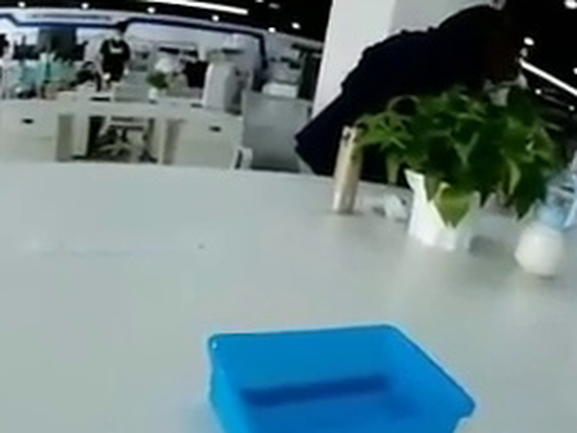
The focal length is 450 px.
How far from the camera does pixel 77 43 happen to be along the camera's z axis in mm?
4689

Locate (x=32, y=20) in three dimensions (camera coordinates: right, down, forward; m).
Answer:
(-3.133, -2.518, 4.527)

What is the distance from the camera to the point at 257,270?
593 mm

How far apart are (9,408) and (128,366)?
0.112m

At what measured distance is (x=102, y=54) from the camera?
4673mm

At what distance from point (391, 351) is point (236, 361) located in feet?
0.455

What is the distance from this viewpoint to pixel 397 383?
1.183 ft

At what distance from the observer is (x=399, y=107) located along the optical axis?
0.849 m

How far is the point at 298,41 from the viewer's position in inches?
198.70

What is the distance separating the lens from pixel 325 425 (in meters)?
0.316

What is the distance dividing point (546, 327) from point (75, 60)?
546.5cm

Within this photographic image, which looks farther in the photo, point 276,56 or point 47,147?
point 276,56

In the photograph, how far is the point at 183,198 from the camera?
0.867 metres

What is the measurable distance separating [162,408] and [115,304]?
0.170 metres

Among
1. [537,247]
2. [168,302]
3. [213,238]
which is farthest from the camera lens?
[537,247]

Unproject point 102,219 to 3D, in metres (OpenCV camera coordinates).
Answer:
(-0.302, 0.002, 0.686)

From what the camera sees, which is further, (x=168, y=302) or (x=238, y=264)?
(x=238, y=264)

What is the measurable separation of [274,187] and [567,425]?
837 mm

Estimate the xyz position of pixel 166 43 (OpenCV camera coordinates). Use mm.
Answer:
(-1419, -2065, 4880)

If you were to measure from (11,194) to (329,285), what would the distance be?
62.0cm

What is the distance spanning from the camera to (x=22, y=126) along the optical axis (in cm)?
224.4

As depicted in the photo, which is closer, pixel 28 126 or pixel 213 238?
pixel 213 238

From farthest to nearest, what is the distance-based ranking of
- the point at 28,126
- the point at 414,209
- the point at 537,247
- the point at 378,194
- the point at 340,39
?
1. the point at 340,39
2. the point at 28,126
3. the point at 378,194
4. the point at 414,209
5. the point at 537,247
